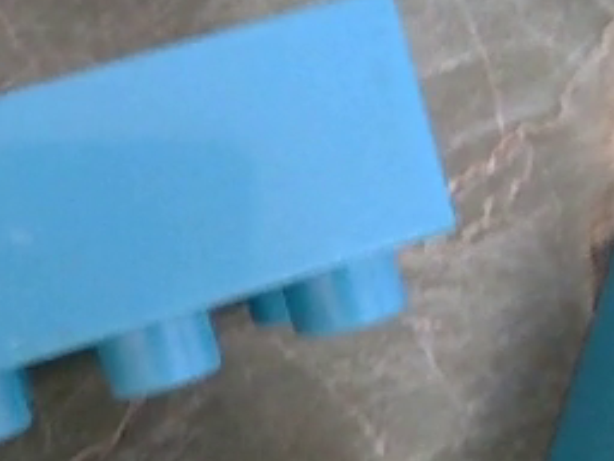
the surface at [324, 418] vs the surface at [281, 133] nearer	The surface at [281, 133]
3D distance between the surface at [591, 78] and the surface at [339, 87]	50 millimeters
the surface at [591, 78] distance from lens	113 millimeters
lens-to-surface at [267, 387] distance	102 millimeters
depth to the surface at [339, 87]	72 millimeters
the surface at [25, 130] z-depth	66 millimeters
